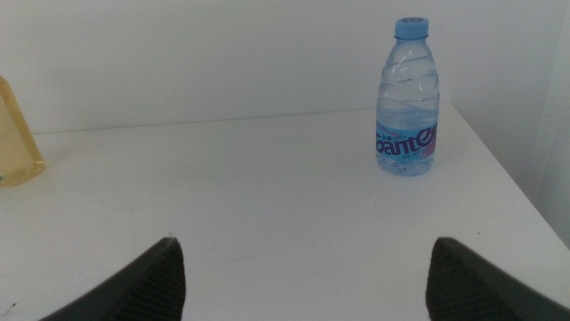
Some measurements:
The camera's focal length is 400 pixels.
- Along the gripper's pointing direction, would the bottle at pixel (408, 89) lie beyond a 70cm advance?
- no
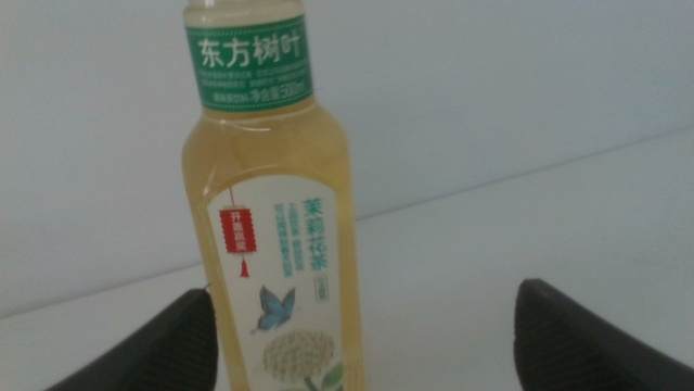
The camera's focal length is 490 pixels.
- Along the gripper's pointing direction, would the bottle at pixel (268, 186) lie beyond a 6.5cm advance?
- no
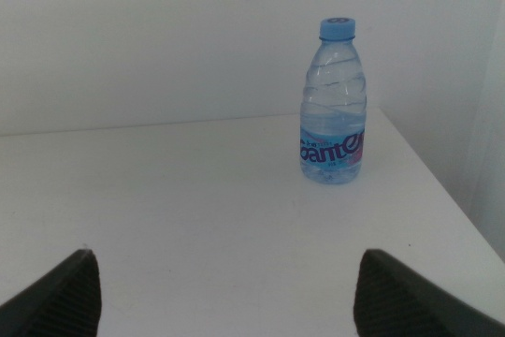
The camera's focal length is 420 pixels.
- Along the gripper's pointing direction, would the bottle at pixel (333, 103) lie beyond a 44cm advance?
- no
